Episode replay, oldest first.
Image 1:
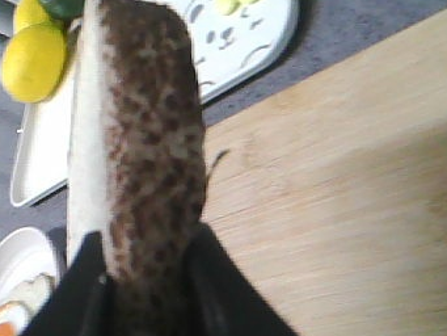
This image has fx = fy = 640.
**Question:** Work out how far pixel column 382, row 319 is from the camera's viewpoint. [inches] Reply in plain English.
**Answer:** That's 10.7 inches.

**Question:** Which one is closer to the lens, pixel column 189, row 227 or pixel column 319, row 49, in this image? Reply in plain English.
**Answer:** Going with pixel column 189, row 227.

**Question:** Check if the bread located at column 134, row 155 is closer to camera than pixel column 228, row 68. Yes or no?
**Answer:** yes

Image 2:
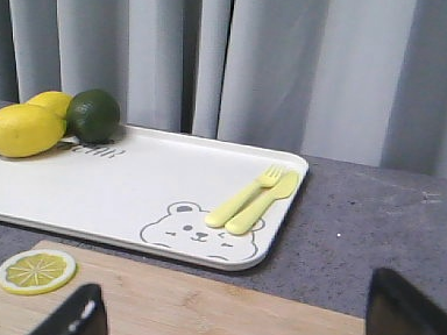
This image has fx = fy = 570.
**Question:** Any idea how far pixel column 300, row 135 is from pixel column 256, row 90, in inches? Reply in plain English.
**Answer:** Estimated: 4.1 inches.

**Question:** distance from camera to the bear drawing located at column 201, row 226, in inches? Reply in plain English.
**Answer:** It's about 22.4 inches away.

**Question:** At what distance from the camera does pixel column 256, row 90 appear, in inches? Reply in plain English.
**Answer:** About 30.2 inches from the camera.

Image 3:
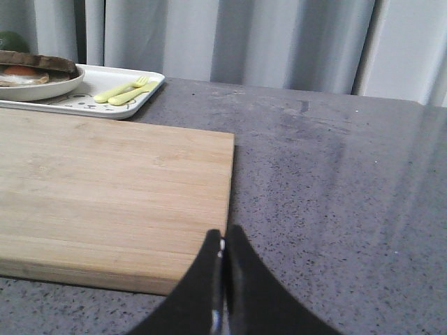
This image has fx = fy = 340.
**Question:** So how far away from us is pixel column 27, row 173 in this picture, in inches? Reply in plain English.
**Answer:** I'd estimate 11.2 inches.

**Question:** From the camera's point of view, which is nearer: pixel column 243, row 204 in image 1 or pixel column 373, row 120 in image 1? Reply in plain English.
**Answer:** Pixel column 373, row 120 in image 1.

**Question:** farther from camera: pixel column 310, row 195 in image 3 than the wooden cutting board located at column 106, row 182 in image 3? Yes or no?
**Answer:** yes

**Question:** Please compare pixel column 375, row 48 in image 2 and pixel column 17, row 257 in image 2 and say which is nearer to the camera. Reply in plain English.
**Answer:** It's pixel column 17, row 257 in image 2.

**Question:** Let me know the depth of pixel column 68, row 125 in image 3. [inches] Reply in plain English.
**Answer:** Close to 15.3 inches.

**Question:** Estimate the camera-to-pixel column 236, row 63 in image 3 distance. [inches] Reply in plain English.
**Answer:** About 30.0 inches.

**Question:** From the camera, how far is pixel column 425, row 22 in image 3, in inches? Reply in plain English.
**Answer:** Roughly 25.7 inches from the viewpoint.

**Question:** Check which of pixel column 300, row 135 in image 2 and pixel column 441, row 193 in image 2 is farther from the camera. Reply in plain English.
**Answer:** pixel column 300, row 135 in image 2

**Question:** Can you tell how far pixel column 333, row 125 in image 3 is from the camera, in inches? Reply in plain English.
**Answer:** Looks like 20.9 inches.

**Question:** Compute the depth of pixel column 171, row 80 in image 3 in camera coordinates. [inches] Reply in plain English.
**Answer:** Estimated at 28.1 inches.

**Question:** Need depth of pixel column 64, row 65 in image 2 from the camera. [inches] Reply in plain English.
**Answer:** About 33.2 inches from the camera.

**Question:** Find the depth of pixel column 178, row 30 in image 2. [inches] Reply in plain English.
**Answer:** It's 30.4 inches away.

